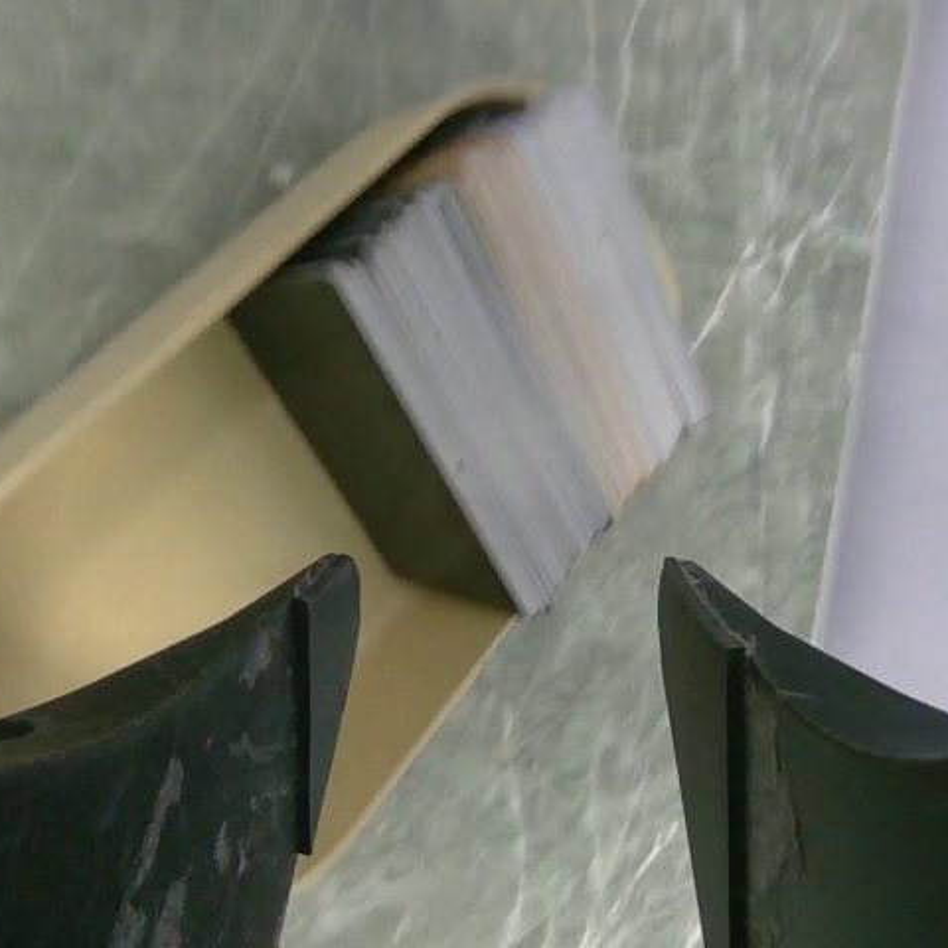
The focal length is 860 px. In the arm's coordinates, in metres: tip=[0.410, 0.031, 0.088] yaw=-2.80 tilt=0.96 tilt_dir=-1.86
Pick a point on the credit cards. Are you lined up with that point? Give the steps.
Credit cards: pixel (516, 374)
Spot straight below the gripper: (304, 507)
Offset right in the picture ≈ 0.022 m
Offset up in the picture ≈ 0.034 m
Picture right, in the arm's axes = (cos(yaw), sin(yaw)) = (cos(-2.80), sin(-2.80)) = (-0.942, -0.335)
Picture up, in the arm's axes = (-sin(yaw), cos(yaw)) = (0.335, -0.942)
Move = offset right × picture right + offset up × picture up = 0.022 × (-0.942, -0.335) + 0.034 × (0.335, -0.942) = (-0.009, -0.039) m
Target = tip + move = (0.410, 0.031) + (-0.009, -0.039) = (0.401, -0.008) m
Distance to move = √((-0.009)² + (-0.039)²) = 0.040 m
Lined up (within 0.02 m)? 0.040 ≥ 0.02, so no
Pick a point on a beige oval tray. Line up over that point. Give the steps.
Beige oval tray: pixel (81, 552)
Spot straight below the gripper: (304, 507)
Offset right in the picture ≈ -0.050 m
Offset up in the picture ≈ -0.003 m
Picture right, in the arm's axes = (cos(yaw), sin(yaw)) = (cos(-2.80), sin(-2.80)) = (-0.942, -0.335)
Picture up, in the arm's axes = (-sin(yaw), cos(yaw)) = (0.335, -0.942)
Move = offset right × picture right + offset up × picture up = -0.050 × (-0.942, -0.335) + (-0.003) × (0.335, -0.942) = (0.046, 0.020) m
Target = tip + move = (0.410, 0.031) + (0.046, 0.020) = (0.456, 0.051) m
Distance to move = √(0.046² + 0.020²) = 0.050 m
Lined up before moving (within 0.02 m)? 0.050 ≥ 0.02, so no
